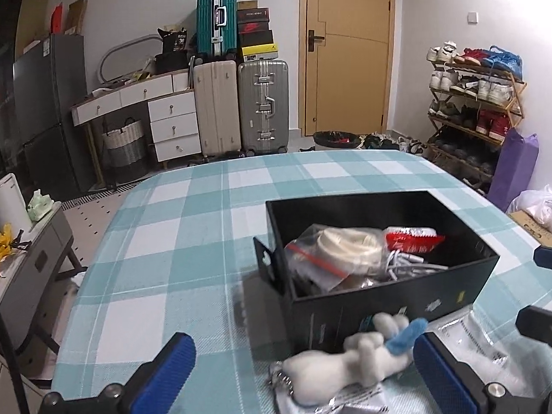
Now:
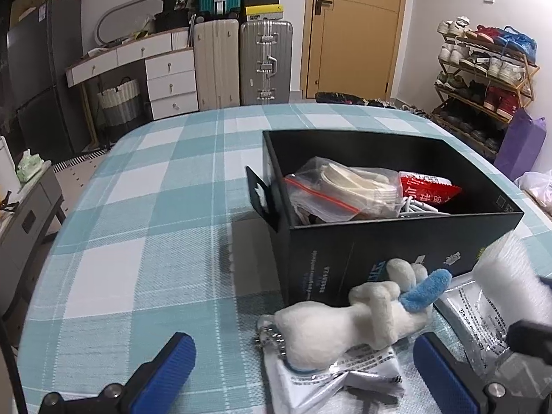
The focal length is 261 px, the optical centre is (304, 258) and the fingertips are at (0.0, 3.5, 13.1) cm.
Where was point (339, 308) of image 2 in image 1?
[335, 354]
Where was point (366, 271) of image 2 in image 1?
[357, 323]
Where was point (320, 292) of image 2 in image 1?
[319, 343]
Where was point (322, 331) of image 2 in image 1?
[321, 374]
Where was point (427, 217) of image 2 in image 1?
[404, 278]
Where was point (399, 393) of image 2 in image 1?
out of view
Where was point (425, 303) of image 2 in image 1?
[406, 347]
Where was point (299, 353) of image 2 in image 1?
[304, 392]
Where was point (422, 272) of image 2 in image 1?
[403, 322]
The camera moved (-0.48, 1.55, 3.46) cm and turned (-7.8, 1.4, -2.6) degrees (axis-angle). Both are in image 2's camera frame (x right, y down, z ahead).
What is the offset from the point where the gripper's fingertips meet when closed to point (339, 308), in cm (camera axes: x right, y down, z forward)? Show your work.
Match in image 1: (335, 354)
Lens distortion: too large to triangulate
Estimated depth ≈ 13.8 cm
Right of the camera = (x - centre x) · depth / focal length = (339 - 304) · 13.8 / 261 = 1.9 cm
Down from the camera = (y - centre y) · depth / focal length = (308 - 258) · 13.8 / 261 = 2.6 cm
From the fingertips = (right, down, depth) - fingertips = (1.9, 2.6, 13.8) - (0.0, 3.5, 13.1) = (1.9, -0.9, 0.7) cm
Between the fingers? maybe
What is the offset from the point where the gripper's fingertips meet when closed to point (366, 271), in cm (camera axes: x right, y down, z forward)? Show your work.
Match in image 1: (357, 323)
Lens distortion: small
With the camera's turn undone = (357, 323) rotated by (7.8, -1.4, 2.6) degrees = (347, 288)
Parallax in x = 347 - 366 = -19 px
Pixels from centre = 347 - 304 = 43 px
Depth = (focal length · move right - pixels from centre · move ahead) / parallax = (261 · (-0.48) - 43 · 3.46) / (-19) = (-125.28 - 148.78) / (-19) = -274.06 / (-19) = 14.4 cm
Right of the camera = (x - centre x) · depth / focal length = (366 - 304) · 14.4 / 261 = 3.4 cm
Down from the camera = (y - centre y) · depth / focal length = (271 - 258) · 14.4 / 261 = 0.7 cm
From the fingertips = (right, down, depth) - fingertips = (3.4, 0.7, 14.4) - (0.0, 3.5, 13.1) = (3.4, -2.8, 1.3) cm
Between the fingers? no
